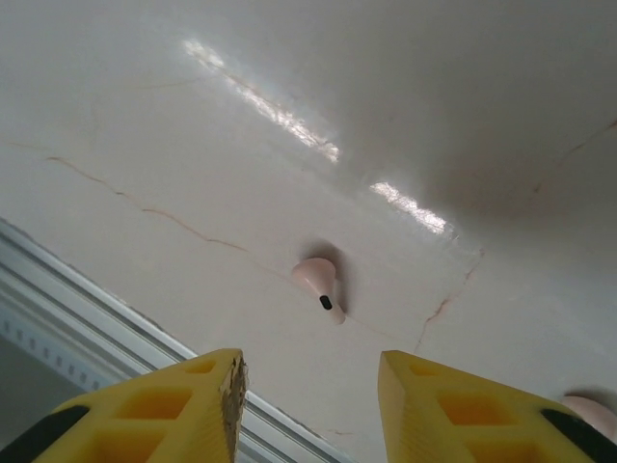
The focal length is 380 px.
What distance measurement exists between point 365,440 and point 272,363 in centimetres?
6.6

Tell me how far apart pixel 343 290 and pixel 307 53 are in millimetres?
84

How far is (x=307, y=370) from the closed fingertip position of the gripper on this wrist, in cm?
9.3

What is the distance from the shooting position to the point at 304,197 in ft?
0.424

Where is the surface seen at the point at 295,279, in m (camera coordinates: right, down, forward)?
(-0.004, 0.018, 0.141)

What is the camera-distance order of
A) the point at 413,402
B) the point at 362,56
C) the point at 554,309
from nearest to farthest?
the point at 413,402 → the point at 362,56 → the point at 554,309

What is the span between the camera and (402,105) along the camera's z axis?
0.103 m

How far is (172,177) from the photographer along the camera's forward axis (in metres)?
0.144

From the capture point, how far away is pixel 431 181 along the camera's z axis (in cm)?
11.1

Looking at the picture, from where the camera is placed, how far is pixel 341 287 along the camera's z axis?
0.145 m

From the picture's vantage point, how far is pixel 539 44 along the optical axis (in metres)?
0.086

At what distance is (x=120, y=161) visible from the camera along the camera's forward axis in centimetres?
14.9

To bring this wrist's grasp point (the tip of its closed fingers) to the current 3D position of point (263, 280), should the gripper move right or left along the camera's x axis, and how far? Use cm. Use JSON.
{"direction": "left", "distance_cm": 1.9}

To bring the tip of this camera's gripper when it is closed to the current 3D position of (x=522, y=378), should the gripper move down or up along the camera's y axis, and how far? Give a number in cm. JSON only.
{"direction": "down", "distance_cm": 2.1}

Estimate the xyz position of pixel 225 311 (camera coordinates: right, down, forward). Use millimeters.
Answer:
(-38, 37, 178)

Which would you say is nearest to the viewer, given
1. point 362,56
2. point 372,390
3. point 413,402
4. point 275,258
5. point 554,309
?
point 413,402

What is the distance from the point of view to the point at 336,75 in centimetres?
10.4

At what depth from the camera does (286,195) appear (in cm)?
13.1

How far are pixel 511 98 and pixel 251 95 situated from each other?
72 millimetres

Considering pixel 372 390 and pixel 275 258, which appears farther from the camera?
pixel 372 390

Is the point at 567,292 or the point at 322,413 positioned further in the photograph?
the point at 322,413

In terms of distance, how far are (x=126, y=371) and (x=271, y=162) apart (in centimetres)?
20.0

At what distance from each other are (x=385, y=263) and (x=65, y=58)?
0.133 m

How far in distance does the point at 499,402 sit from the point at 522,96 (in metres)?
0.071

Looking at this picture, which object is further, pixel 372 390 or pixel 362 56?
pixel 372 390

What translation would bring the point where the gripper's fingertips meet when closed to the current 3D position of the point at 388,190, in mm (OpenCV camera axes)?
(24, -46, 24)

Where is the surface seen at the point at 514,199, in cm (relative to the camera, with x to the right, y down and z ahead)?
(5.9, -0.9, 10.6)
